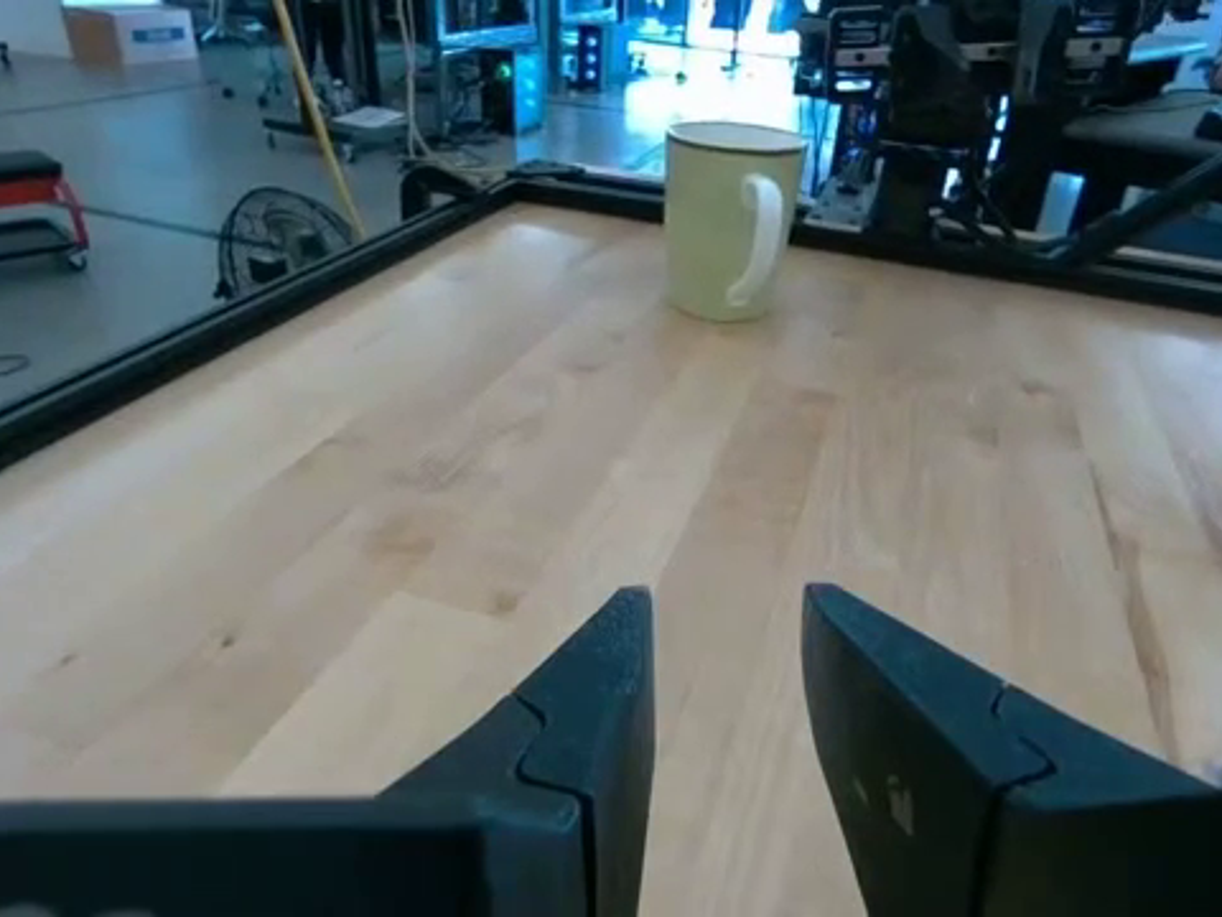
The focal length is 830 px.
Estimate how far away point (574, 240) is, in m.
0.714
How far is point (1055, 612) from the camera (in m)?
0.340
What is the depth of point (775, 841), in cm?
24.4
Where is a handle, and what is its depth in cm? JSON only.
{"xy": [759, 192], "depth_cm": 50.1}
